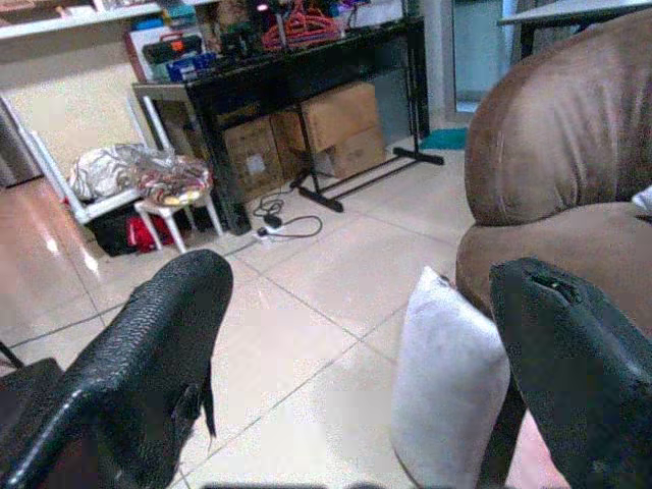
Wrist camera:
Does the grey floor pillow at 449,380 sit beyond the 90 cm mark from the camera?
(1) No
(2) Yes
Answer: 1
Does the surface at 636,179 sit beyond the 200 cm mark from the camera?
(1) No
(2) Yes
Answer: 1
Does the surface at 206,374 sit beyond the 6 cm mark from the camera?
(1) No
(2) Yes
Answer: 2
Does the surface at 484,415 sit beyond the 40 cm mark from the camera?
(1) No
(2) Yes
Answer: 2
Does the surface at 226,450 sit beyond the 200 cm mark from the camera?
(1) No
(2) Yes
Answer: 1
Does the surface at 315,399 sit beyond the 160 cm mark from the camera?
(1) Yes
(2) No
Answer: 2
